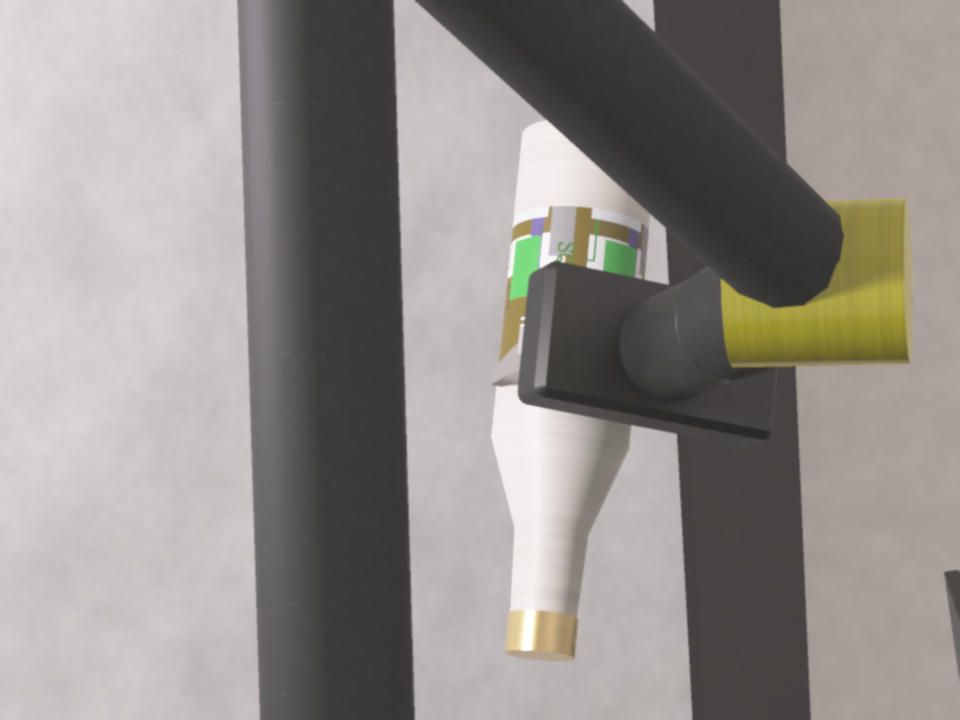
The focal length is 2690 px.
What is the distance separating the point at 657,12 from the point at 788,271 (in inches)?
90.77

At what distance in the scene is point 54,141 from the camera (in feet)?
5.14

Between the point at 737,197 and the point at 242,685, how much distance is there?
2.884ft

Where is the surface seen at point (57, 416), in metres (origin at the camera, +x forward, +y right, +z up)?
(1.594, -0.251, -0.034)

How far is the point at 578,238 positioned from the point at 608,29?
1.041ft

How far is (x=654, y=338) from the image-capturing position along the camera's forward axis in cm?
104.0

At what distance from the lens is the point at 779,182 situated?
0.91m

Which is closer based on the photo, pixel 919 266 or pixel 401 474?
pixel 401 474

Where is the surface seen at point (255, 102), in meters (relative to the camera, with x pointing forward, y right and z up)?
(0.764, -0.064, 0.073)

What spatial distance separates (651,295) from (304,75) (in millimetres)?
351

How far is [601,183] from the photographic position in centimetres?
116.1

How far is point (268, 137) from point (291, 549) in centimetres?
11.7

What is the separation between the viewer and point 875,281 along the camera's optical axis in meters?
0.93

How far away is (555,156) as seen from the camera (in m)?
1.17

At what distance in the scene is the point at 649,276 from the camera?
6.071 ft

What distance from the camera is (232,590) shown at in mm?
1687

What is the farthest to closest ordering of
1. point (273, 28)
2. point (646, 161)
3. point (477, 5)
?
point (646, 161) → point (477, 5) → point (273, 28)

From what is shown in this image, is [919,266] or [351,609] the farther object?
[919,266]

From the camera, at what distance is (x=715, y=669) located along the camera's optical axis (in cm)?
339.1

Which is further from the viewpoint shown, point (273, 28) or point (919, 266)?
point (919, 266)

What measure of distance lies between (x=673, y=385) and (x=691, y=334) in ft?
0.14

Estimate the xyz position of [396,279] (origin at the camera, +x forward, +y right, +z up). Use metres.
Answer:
(0.773, -0.024, 0.023)

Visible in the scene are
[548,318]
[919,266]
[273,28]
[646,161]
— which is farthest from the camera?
[919,266]
